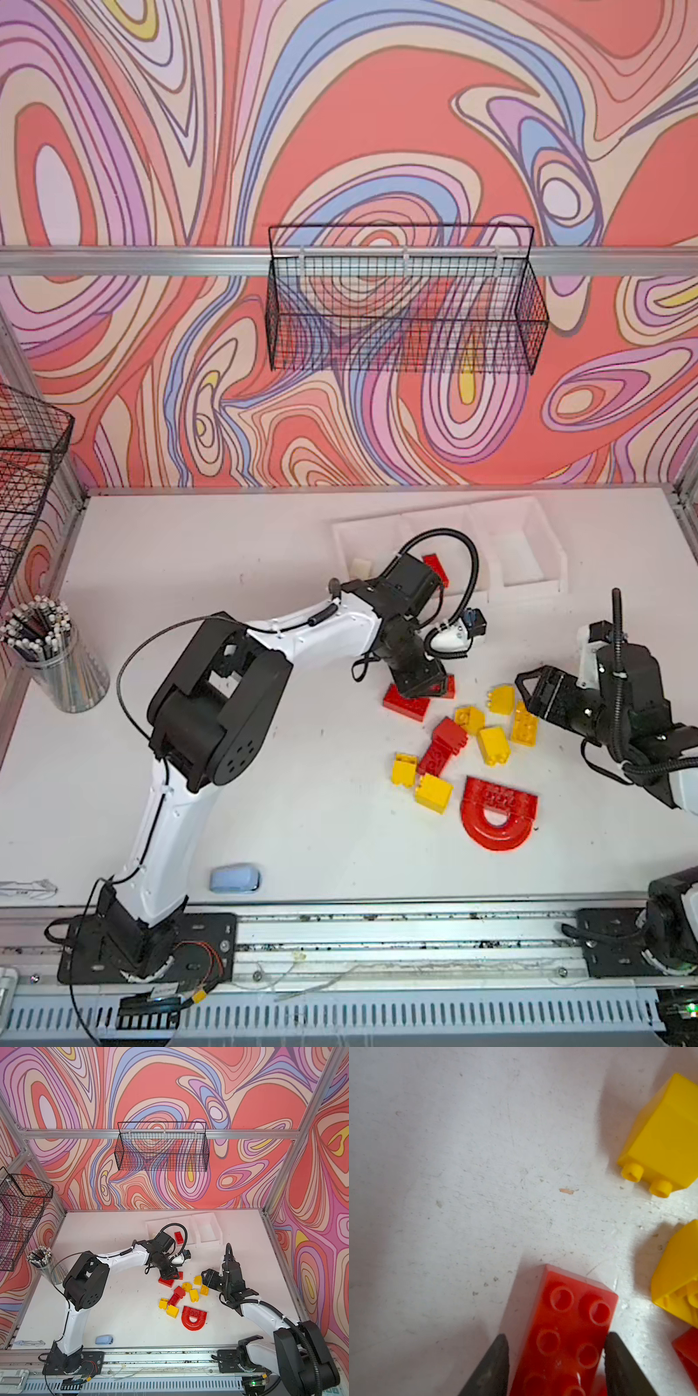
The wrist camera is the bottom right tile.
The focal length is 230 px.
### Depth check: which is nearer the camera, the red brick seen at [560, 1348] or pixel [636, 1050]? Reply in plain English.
The red brick seen at [560, 1348] sits closer.

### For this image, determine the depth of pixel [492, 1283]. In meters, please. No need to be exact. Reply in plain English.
Roughly 0.11 m.

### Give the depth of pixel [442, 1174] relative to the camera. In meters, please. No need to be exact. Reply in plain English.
Roughly 0.12 m.

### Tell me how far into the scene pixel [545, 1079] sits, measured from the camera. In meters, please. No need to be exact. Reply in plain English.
The depth is 0.11 m.

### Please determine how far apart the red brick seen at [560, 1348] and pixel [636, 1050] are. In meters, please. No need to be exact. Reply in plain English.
Around 0.14 m, point to point.

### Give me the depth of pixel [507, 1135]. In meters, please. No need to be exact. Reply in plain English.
Close to 0.11 m.

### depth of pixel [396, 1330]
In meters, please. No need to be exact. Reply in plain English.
Looks like 0.11 m.

